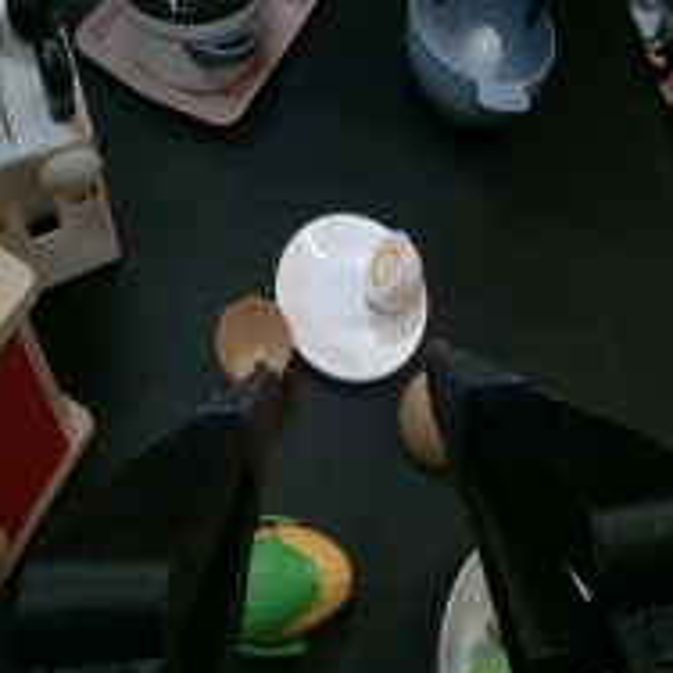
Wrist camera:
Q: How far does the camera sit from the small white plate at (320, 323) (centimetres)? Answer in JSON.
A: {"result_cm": 36.0}
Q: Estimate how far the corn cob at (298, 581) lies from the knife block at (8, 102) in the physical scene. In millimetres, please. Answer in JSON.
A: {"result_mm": 220}
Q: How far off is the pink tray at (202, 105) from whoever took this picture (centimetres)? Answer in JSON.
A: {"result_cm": 42.3}
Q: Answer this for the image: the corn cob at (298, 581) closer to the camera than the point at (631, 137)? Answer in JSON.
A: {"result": true}
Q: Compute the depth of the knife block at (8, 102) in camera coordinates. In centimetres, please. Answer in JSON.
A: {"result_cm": 26.4}
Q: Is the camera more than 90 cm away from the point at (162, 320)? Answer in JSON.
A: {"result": false}
